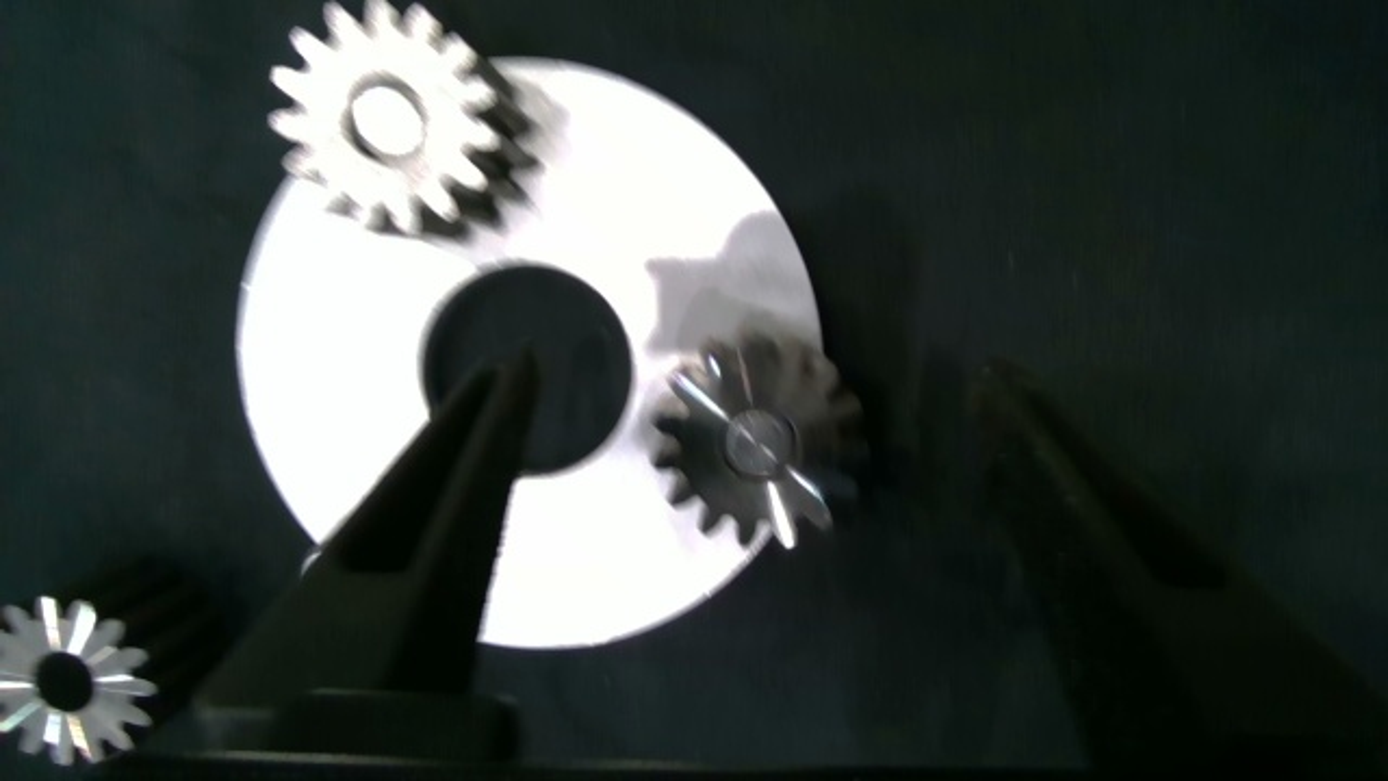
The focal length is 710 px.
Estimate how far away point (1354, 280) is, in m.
0.161
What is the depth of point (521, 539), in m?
0.169
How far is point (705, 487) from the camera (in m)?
0.137
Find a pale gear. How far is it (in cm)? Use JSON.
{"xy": [393, 87], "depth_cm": 12.9}
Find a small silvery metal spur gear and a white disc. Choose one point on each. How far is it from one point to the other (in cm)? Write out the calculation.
Small silvery metal spur gear: pixel (760, 421), depth ~ 13.3 cm
White disc: pixel (647, 215), depth ~ 15.6 cm
Difference across the image ~ 5.0 cm
Depth difference = 15.6 - 13.3 = 2.3 cm
Total distance = sqrt(difference across the image**2 + depth difference**2) = sqrt(5.0**2 + 2.3**2) = 5.5 cm
